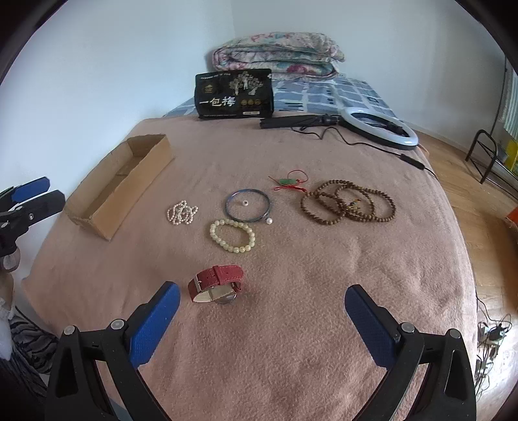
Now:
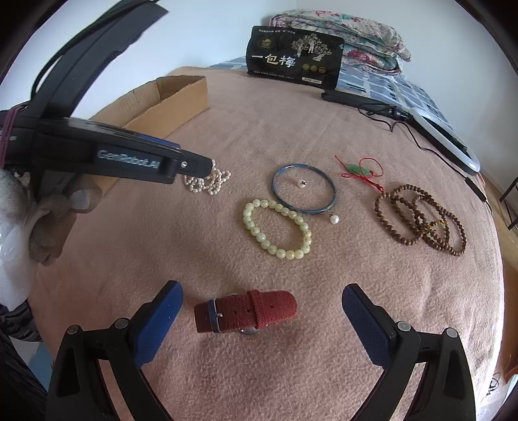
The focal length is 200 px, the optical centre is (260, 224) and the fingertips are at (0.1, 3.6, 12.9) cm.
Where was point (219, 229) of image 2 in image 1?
[196, 244]
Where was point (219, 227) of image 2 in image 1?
[196, 243]
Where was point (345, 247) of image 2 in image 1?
[279, 237]
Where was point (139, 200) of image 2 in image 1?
[139, 237]
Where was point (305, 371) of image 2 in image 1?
[266, 320]
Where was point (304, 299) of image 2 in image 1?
[256, 274]
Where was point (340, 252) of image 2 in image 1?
[276, 240]
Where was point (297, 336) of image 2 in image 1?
[255, 298]
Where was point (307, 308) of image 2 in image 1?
[258, 279]
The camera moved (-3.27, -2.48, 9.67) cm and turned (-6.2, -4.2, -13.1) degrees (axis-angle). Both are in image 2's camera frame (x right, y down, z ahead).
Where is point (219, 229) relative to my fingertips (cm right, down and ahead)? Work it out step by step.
Same point in image 1: (196, 244)
Lens distortion: small
Corrected for the turn = (196, 244) rotated by (6.2, 4.2, 13.1) degrees = (211, 209)
Parallax in y = 209 - 229 = -20 px
Pixels from centre = 209 - 224 = -15 px
Depth = (focal length * move down - pixels from centre * move ahead) / parallax = (200 * (-2.48) - (-15) * 9.67) / (-20) = (-496 - (-145.05)) / (-20) = -350.95 / (-20) = 17.5 cm
Right of the camera = (x - centre x) * depth / focal length = (219 - 260) * 17.5 / 200 = -3.6 cm
Down from the camera = (y - centre y) * depth / focal length = (229 - 224) * 17.5 / 200 = 0.4 cm
Offset = (right, down, depth) - fingertips = (-3.6, 0.4, 17.5) - (0.1, 3.6, 12.9) = (-3.7, -3.2, 4.6) cm
Between the fingers? no
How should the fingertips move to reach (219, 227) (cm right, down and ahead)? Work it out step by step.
Same point in image 1: (196, 243)
Lens distortion: small
Corrected for the turn = (196, 243) rotated by (6.2, 4.2, 13.1) degrees = (212, 208)
Parallax in y = 208 - 227 = -19 px
Pixels from centre = 208 - 224 = -16 px
Depth = (focal length * move down - pixels from centre * move ahead) / parallax = (200 * (-2.48) - (-16) * 9.67) / (-19) = (-496 - (-154.72)) / (-19) = -341.28 / (-19) = 18.0 cm
Right of the camera = (x - centre x) * depth / focal length = (219 - 260) * 18.0 / 200 = -3.7 cm
Down from the camera = (y - centre y) * depth / focal length = (227 - 224) * 18.0 / 200 = 0.3 cm
Offset = (right, down, depth) - fingertips = (-3.7, 0.3, 18.0) - (0.1, 3.6, 12.9) = (-3.8, -3.3, 5.1) cm
Between the fingers? no
